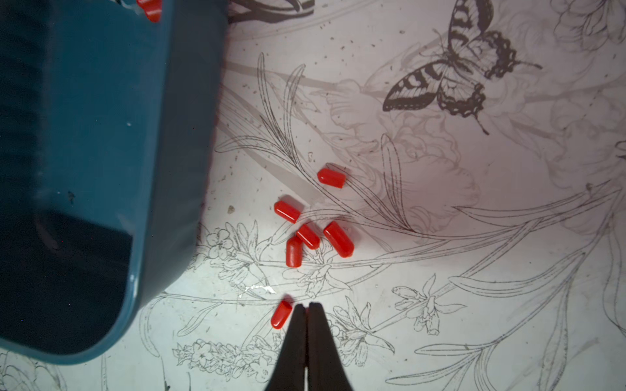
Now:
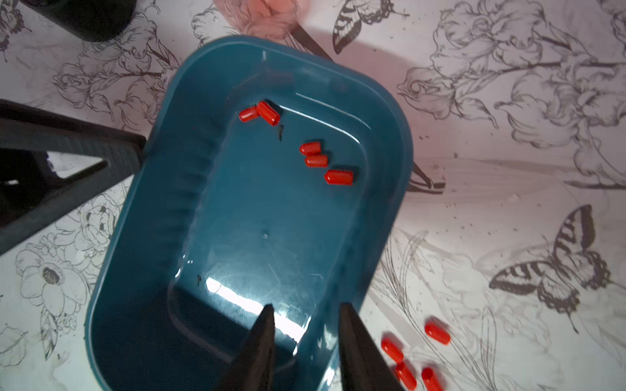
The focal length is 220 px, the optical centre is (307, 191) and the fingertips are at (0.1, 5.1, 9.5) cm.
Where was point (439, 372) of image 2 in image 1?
[346, 224]
